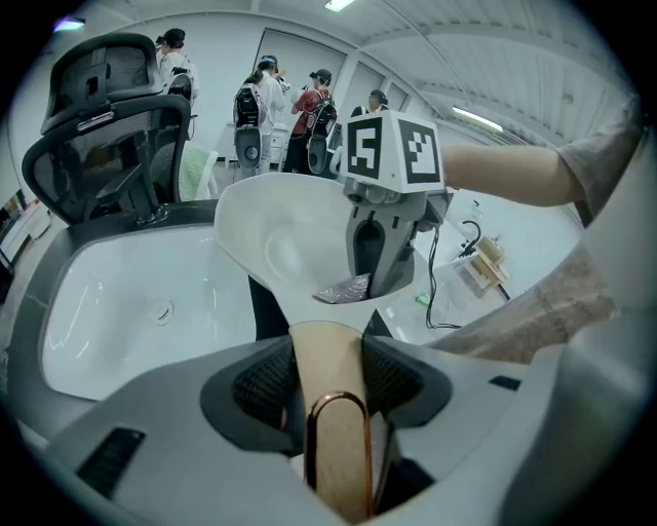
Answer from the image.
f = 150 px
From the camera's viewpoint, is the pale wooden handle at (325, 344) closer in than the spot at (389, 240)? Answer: Yes
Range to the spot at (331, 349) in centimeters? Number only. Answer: 8.7
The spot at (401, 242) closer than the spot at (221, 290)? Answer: Yes
